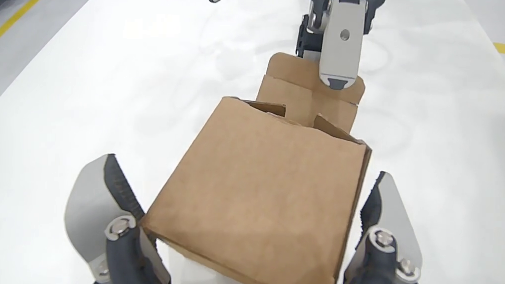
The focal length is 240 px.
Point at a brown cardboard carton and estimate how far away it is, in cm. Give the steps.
Location: (260, 198)
Endpoints: (184, 155), (348, 230)
Span in the image = √((348 - 184)² + (230 - 155)²) = 180 px
True span ≈ 8.0 cm
Depth = focal length × true span / span in the image = 240 × 8.0 / 180 = 10.7 cm
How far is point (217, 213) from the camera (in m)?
0.098
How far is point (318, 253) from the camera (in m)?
0.091
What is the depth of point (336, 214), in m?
0.100
